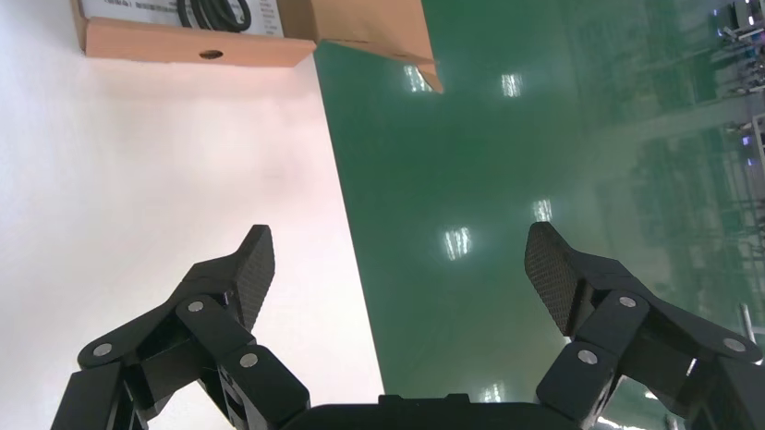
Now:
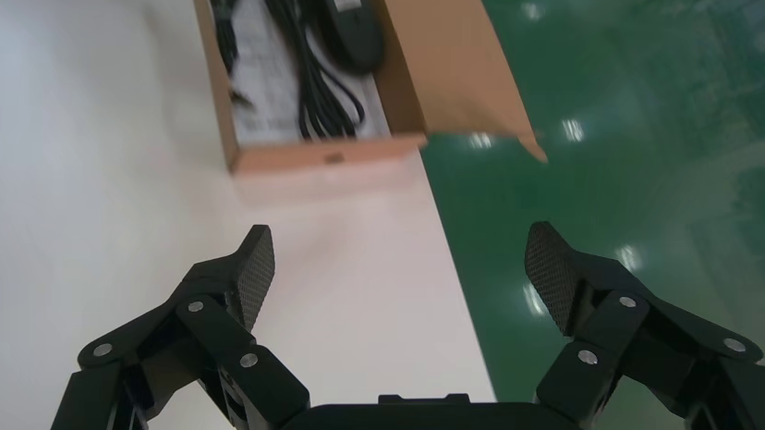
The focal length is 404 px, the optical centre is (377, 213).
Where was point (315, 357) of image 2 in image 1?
[174, 258]
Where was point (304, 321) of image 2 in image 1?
[164, 221]
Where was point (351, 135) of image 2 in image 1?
[235, 33]
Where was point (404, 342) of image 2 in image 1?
[275, 252]
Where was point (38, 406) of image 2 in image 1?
out of view
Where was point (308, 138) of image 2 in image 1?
[186, 24]
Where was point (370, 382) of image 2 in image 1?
hidden
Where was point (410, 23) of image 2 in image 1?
out of view
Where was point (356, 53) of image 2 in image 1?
out of view
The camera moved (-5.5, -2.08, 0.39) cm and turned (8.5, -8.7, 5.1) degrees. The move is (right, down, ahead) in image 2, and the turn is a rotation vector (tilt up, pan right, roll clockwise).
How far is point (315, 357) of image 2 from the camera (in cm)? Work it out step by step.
In image 1: (174, 258)
Lens distortion: small
Corrected for the turn = (174, 258) rotated by (-8.5, 8.7, -5.1) degrees = (248, 330)
Shift in x = 248 − 315 = -67 px
Pixels from centre = 248 − 377 = -129 px
Depth = (focal length × move right − pixels from centre × move ahead) ÷ shift = (404 × (-5.5) − (-129) × 0.39) ÷ (-67) = (-2222 − (-50.31)) ÷ (-67) = -2171.69 ÷ (-67) = 32.4 cm
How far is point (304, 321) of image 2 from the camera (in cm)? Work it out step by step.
In image 1: (164, 221)
Lens distortion: small
Corrected for the turn = (164, 221) rotated by (-8.5, 8.7, -5.1) degrees = (238, 295)
Shift in x = 238 − 304 = -66 px
Pixels from centre = 238 − 377 = -139 px
Depth = (focal length × move right − pixels from centre × move ahead) ÷ shift = (404 × (-5.5) − (-139) × 0.39) ÷ (-66) = (-2222 − (-54.21)) ÷ (-66) = -2167.79 ÷ (-66) = 32.8 cm
